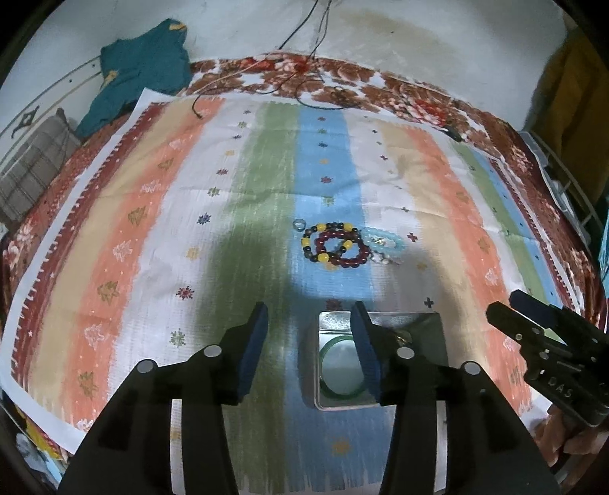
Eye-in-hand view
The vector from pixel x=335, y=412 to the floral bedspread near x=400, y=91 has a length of 39.3 in.
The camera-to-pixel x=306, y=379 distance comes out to 8.8 in.
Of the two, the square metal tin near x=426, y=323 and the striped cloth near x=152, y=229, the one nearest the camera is the square metal tin.
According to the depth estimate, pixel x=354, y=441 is 7.4 in from the camera.
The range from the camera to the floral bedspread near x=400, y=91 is 27.8 in.
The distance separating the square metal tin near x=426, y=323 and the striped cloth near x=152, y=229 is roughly 15.8 in.
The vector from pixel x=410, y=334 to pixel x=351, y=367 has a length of 3.4 in.
